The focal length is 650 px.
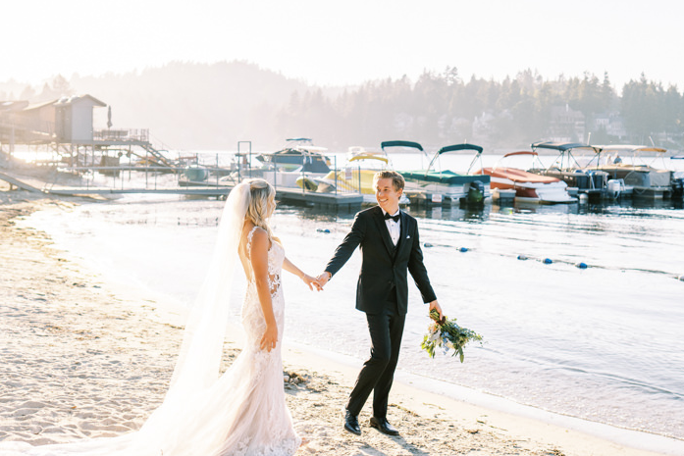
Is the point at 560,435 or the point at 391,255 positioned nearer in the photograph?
the point at 391,255

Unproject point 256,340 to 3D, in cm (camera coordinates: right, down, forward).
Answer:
(-64, 86, 527)

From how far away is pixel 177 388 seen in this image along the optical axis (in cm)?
521

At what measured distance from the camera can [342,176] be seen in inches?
1643

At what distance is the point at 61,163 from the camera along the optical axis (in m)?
60.8

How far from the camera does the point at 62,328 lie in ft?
32.6

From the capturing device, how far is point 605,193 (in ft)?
149

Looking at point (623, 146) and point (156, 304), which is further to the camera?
point (623, 146)

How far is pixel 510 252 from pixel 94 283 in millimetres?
13481

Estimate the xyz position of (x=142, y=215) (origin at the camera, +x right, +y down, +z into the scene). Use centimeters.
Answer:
(-908, -69, 3153)

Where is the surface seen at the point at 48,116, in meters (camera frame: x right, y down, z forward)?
(-27.01, -10.63, 63.59)

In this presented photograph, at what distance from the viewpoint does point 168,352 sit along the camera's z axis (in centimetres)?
911

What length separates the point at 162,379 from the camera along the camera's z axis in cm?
777

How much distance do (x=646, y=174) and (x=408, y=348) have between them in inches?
1728

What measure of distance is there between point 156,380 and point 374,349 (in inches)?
116

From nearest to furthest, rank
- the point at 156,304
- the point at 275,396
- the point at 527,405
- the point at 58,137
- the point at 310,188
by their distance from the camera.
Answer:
the point at 275,396 → the point at 527,405 → the point at 156,304 → the point at 310,188 → the point at 58,137

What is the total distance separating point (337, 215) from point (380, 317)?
29.8 m

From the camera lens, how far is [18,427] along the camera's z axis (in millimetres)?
5946

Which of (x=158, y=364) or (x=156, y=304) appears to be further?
(x=156, y=304)

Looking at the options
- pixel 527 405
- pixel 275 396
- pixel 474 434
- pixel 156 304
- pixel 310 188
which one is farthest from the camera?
pixel 310 188

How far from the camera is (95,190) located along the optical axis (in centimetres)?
3749

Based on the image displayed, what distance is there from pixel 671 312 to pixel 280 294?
11.1 m

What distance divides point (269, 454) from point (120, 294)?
893 cm
